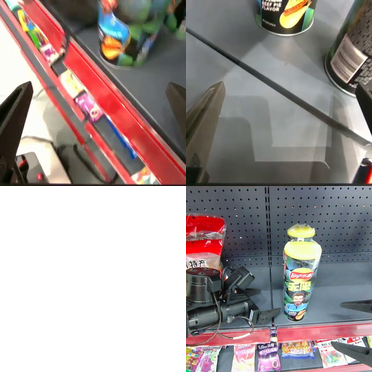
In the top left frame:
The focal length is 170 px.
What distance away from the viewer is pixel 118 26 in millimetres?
154

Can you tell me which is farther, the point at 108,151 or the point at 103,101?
the point at 108,151

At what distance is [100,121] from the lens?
61.0cm

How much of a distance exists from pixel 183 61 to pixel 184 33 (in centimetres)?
4.3

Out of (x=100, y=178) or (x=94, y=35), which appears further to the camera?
(x=100, y=178)

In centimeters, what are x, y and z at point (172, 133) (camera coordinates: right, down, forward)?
(8.2, 4.3, 18.6)

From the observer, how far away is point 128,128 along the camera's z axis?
20.8 centimetres

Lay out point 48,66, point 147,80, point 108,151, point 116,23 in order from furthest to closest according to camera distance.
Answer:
point 48,66 → point 108,151 → point 147,80 → point 116,23

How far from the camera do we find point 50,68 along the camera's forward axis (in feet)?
2.394

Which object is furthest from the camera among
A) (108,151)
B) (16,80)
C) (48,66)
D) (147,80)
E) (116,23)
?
(16,80)

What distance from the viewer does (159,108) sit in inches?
7.82

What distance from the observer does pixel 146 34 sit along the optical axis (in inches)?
6.53

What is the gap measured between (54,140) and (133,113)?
949 mm

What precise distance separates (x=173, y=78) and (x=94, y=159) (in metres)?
0.823

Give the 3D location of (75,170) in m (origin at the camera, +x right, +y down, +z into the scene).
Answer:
(-0.103, 0.443, 0.990)

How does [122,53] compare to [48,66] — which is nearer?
[122,53]

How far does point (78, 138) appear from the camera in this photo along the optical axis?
976 millimetres

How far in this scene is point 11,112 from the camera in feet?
0.297

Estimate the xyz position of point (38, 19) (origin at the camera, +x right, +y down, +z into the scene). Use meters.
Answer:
(-0.093, -0.124, 0.295)

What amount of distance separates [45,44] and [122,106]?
0.647 metres

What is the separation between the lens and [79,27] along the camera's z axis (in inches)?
10.13

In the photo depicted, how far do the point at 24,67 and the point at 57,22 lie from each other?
1.152 meters

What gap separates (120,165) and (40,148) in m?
0.497
